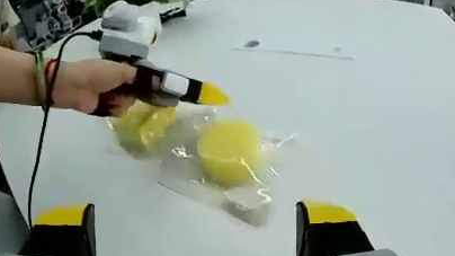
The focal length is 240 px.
[request] How wide does the rounder deep yellow block located at [230, 146] measure? Use a full sentence.
[reply] The real-world width of the rounder deep yellow block located at [230, 146] is close to 6.9 centimetres.
